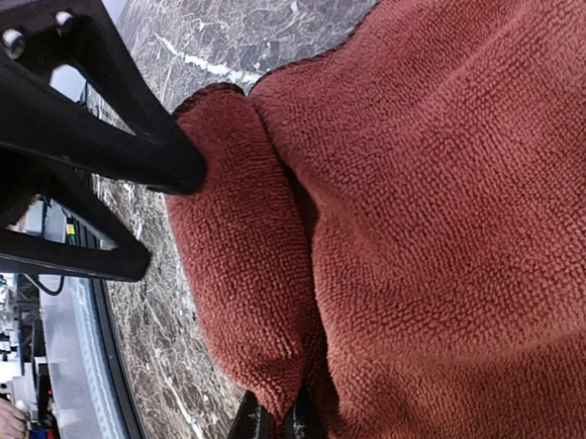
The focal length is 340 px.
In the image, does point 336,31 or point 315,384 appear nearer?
point 315,384

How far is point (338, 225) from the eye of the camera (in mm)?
90

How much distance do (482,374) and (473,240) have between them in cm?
3.1

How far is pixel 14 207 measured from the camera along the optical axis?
0.093 metres

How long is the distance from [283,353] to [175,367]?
118 mm

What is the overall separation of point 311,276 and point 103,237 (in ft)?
0.261

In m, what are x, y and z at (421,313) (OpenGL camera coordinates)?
(0.029, -0.021, -0.072)

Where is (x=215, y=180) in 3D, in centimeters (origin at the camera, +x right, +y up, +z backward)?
(-2.2, 1.1, -9.3)

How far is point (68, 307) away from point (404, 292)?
44.4cm

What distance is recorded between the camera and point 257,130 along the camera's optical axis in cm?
10.1

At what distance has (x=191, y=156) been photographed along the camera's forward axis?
0.092 meters

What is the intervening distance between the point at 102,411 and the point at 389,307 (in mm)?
317

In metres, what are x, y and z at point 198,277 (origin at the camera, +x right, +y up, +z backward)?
(-0.027, -0.016, -0.093)

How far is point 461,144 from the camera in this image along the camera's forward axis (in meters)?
0.073

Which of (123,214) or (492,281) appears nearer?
(492,281)

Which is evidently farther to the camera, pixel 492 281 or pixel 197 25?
pixel 197 25

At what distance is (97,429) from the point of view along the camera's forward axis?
27.0 cm

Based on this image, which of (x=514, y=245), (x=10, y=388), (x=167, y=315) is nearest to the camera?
(x=514, y=245)

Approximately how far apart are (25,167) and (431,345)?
0.467 feet

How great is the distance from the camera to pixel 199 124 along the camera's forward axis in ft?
0.329

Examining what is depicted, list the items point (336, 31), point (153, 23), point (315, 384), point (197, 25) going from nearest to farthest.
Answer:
1. point (315, 384)
2. point (336, 31)
3. point (197, 25)
4. point (153, 23)

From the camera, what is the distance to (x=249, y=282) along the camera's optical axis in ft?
0.281

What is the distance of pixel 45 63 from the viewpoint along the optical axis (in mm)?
76
